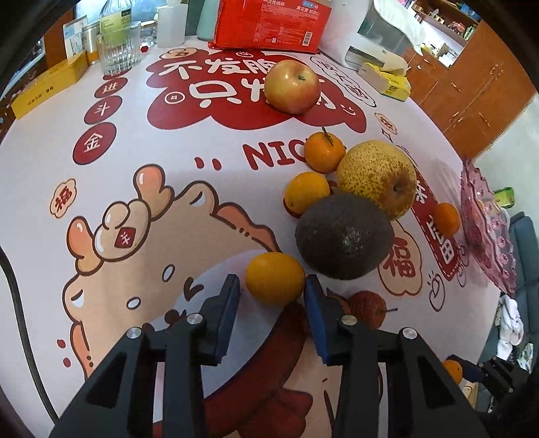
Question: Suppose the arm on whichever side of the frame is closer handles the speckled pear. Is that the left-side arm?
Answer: no

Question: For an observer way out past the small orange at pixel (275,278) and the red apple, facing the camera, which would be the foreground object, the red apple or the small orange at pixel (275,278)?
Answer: the red apple

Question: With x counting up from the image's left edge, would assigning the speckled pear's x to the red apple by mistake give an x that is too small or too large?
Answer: too large

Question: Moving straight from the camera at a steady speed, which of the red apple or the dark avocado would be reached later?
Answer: the red apple

